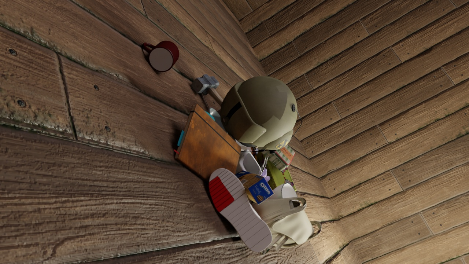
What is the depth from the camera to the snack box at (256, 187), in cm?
95.5
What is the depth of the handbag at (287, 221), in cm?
102.0
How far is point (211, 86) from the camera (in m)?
1.16
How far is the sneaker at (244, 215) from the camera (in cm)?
90.4
